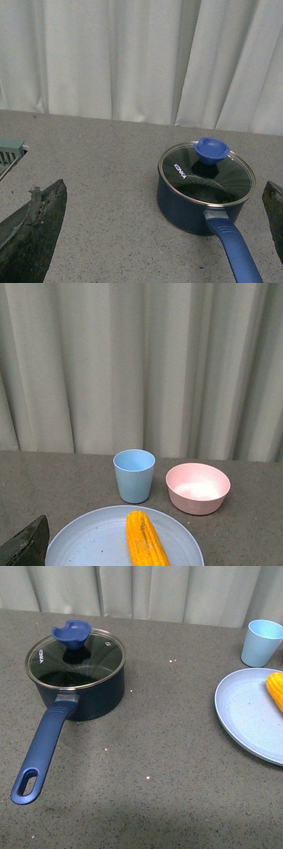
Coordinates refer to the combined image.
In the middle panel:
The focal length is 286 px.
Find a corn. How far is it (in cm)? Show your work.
Location: (151, 559)
Opposite edges: (132, 565), (166, 555)
Size in pixels = sqrt((166 - 132)^2 + (565 - 555)^2) = 35 px
Actual size: about 4.8 cm
Depth = focal length * actual size / size in pixels = 286 * 4.8 / 35 = 39.2 cm
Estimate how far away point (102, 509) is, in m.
0.488
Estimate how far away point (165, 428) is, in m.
0.683
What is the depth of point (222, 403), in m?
0.650
